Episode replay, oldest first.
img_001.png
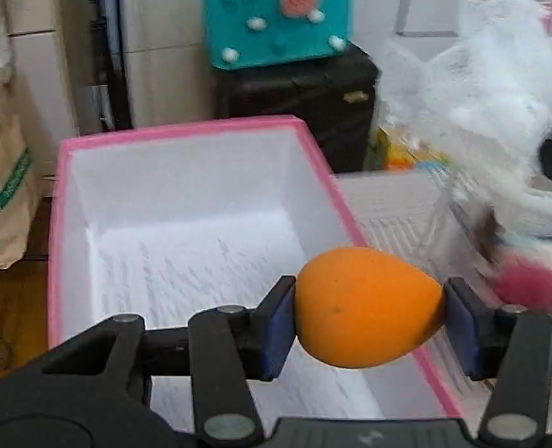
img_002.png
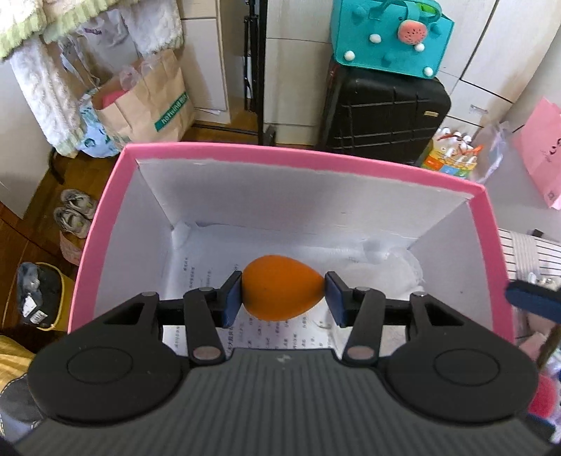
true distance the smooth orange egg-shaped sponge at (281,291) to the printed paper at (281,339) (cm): 7
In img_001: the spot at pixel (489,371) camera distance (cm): 10
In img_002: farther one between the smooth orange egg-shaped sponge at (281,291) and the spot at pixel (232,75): spot at pixel (232,75)
